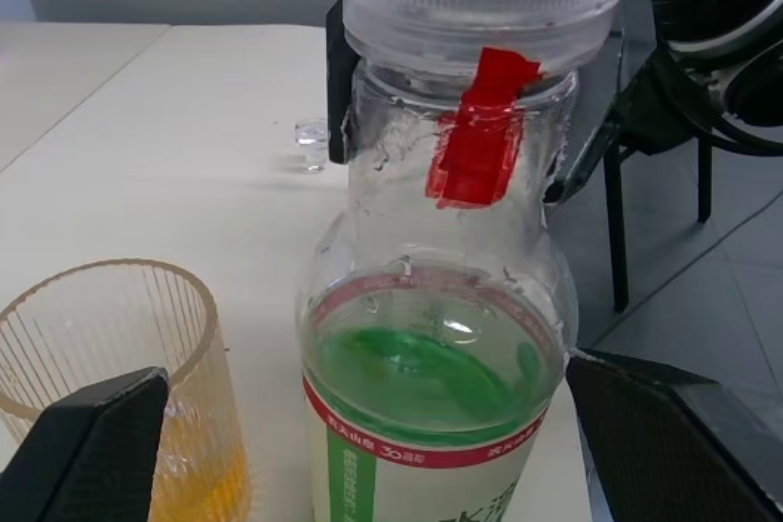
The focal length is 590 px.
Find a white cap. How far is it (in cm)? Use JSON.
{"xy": [420, 20], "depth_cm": 8.2}
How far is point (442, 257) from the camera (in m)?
0.11
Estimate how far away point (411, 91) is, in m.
0.09
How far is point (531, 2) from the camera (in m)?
0.08
